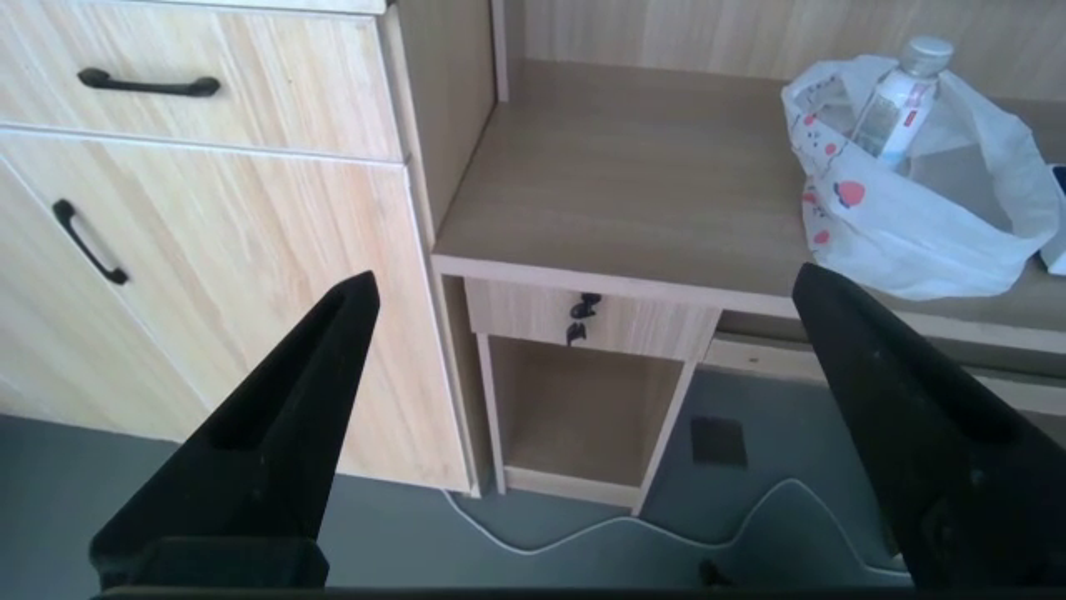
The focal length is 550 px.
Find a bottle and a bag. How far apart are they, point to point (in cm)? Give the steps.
Bottle: pixel (901, 100), depth ≈ 48.7 cm
Bag: pixel (930, 234), depth ≈ 47.4 cm
Offset across the image ≈ 12.2 cm
Depth offset = 48.7 - 47.4 = 1.3 cm
Straight-line distance = sqrt(offset across the image^2 + depth offset^2) = sqrt(12.2^2 + 1.3^2) = 12.3 cm
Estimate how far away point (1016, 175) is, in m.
0.544
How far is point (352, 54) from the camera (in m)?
0.401
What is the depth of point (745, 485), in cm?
104.2
